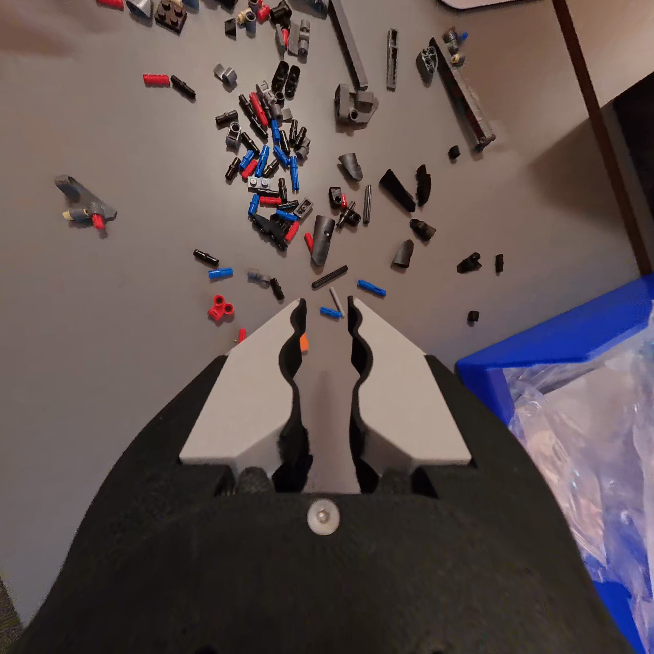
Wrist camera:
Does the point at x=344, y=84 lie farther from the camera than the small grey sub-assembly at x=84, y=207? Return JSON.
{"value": true}
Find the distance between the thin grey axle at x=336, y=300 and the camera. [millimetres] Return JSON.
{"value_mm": 211}
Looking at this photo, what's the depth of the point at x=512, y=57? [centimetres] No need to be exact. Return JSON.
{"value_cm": 27}
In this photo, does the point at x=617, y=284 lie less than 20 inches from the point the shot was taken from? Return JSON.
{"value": true}
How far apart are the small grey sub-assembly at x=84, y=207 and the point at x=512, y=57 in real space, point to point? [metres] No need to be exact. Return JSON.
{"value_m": 0.39}
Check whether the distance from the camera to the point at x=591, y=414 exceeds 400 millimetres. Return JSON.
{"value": false}
